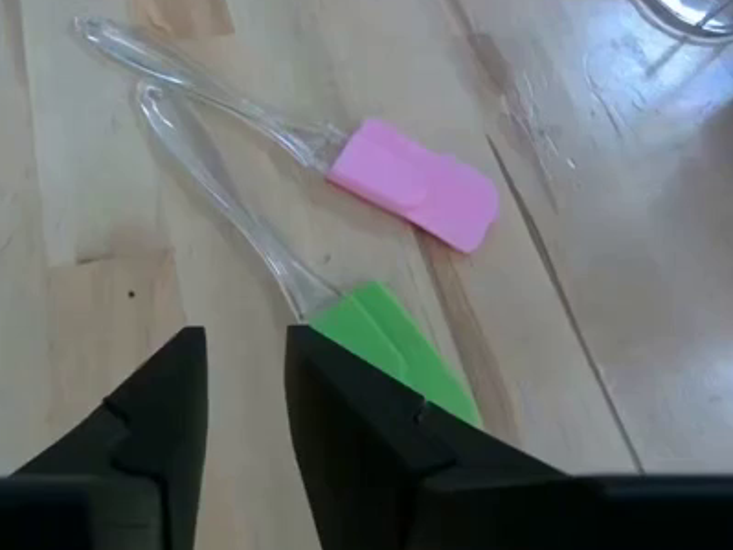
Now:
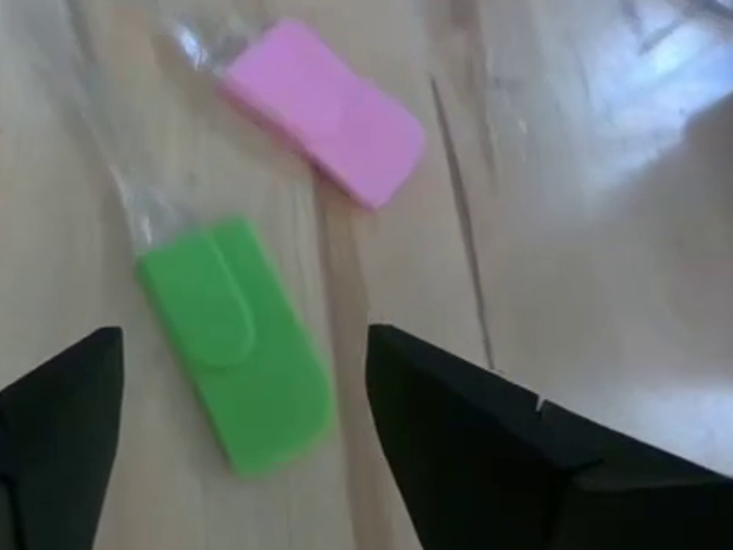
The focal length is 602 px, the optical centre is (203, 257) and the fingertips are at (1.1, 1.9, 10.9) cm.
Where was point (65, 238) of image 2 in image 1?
[244, 321]
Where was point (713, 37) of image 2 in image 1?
[707, 55]
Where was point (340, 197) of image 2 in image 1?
[441, 247]
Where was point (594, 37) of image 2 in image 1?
[608, 76]
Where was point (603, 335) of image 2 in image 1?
[675, 320]
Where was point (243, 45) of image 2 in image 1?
[340, 147]
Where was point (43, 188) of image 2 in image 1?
[218, 285]
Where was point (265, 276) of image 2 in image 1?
[404, 324]
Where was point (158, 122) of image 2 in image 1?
[289, 216]
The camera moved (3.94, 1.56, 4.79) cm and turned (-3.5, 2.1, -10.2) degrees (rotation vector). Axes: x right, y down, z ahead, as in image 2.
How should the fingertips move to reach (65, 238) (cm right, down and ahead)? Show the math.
Match in image 1: (244, 321)
Lens distortion: small
Without the rotation = (244, 321) rotated by (3.5, -2.1, 10.2) degrees = (213, 288)
Disparity in x = 213 - 65 = 148 px
Pixels from centre = 213 - 203 = 10 px
Depth = (focal length * move right - pixels from centre * move ahead) / disparity = (602 * 3.94 - 10 * 4.79) / 148 = (2371.88 - 47.9) / 148 = 2323.98 / 148 = 15.7 cm
Right of the camera = (x - centre x) * depth / focal length = (65 - 203) * 15.7 / 602 = -3.6 cm
Down from the camera = (y - centre y) * depth / focal length = (238 - 257) * 15.7 / 602 = -0.5 cm
From the fingertips = (right, down, depth) - fingertips = (-3.6, -0.5, 15.7) - (1.1, 1.9, 10.9) = (-4.7, -2.4, 4.8) cm
Between the fingers? no
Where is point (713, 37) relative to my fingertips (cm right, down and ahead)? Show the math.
Match in image 1: (707, 55)
Lens distortion: small
Without the rotation = (707, 55) rotated by (3.5, -2.1, 10.2) degrees = (709, 111)
Disparity in y = 111 - 37 = 74 px
Pixels from centre = 111 - 257 = -146 px
Depth = (focal length * move down - pixels from centre * move ahead) / disparity = (602 * 1.56 - (-146) * 4.79) / 74 = (939.12 - (-699.34)) / 74 = 1638.46 / 74 = 22.1 cm
Right of the camera: about 19.0 cm
Down from the camera: about -8.2 cm
From the fingertips = (right, down, depth) - fingertips = (19.0, -8.2, 22.1) - (1.1, 1.9, 10.9) = (17.9, -10.1, 11.2) cm
Between the fingers? no
